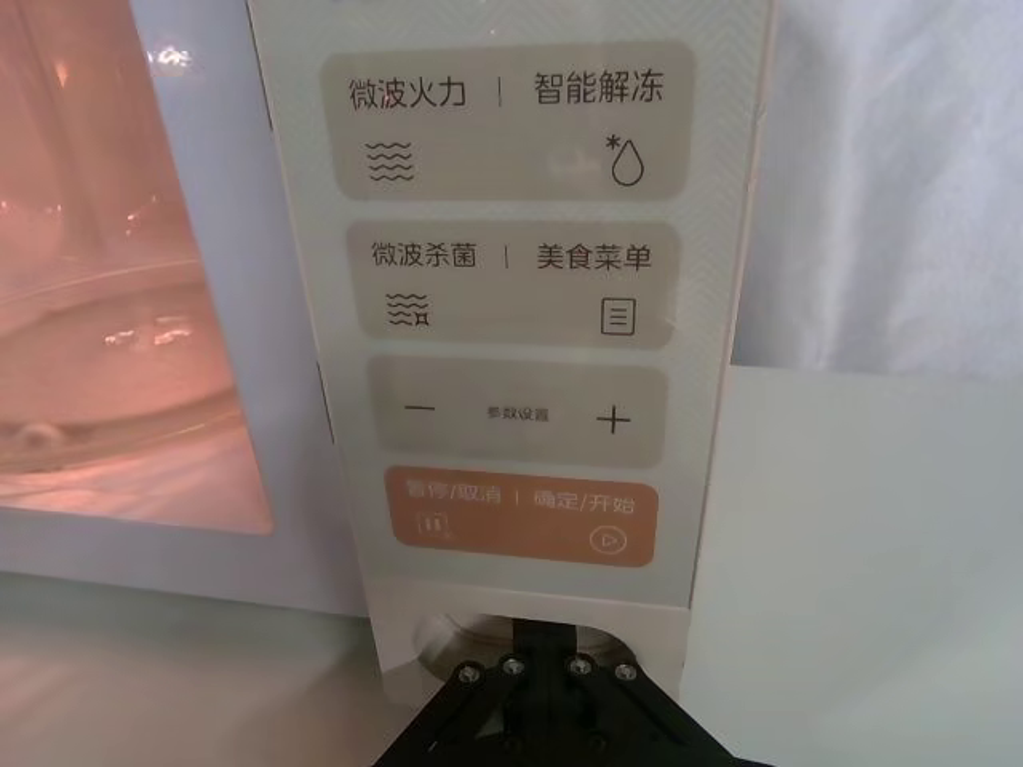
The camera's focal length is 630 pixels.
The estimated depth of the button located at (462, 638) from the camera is 16.3cm.
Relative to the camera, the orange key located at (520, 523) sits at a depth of 13.8cm.
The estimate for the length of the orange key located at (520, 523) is 5.9cm.
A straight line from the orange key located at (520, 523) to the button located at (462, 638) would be 4.6cm long.
